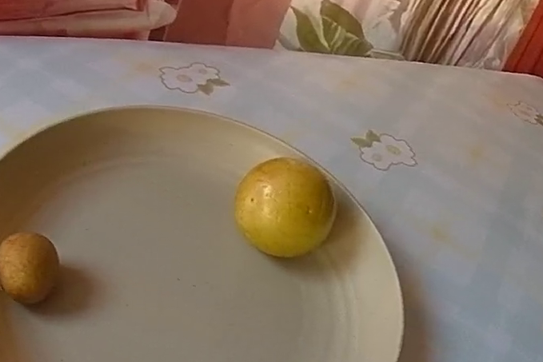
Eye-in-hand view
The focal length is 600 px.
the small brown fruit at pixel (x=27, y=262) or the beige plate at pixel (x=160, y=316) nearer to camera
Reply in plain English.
In the depth comparison of the small brown fruit at pixel (x=27, y=262) and the beige plate at pixel (x=160, y=316), the closer one is the small brown fruit.
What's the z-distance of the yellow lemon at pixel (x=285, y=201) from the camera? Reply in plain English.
The yellow lemon at pixel (x=285, y=201) is at a depth of 26.6 cm.
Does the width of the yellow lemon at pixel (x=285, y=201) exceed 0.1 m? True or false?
false
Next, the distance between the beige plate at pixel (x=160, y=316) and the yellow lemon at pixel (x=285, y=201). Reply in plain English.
The beige plate at pixel (x=160, y=316) and the yellow lemon at pixel (x=285, y=201) are 7.5 cm apart.
